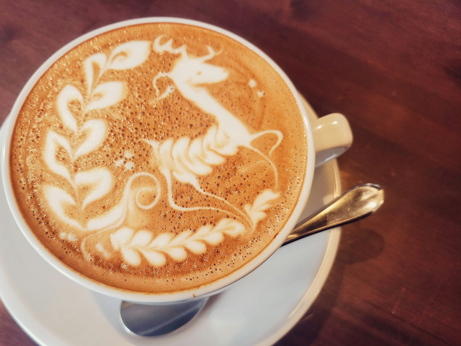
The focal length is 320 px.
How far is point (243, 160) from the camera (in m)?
0.113
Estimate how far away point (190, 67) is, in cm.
11.9
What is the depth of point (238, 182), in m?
0.111
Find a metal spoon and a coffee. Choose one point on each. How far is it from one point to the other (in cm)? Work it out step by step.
Metal spoon: at (306, 228), depth ≈ 12.8 cm
Coffee: at (159, 157), depth ≈ 11.2 cm
Offset in the image plane ≈ 6.1 cm
Depth offset = 12.8 - 11.2 = 1.6 cm
Distance = sqrt(offset in the image plane^2 + depth offset^2) = sqrt(6.1^2 + 1.6^2) = 6.3 cm
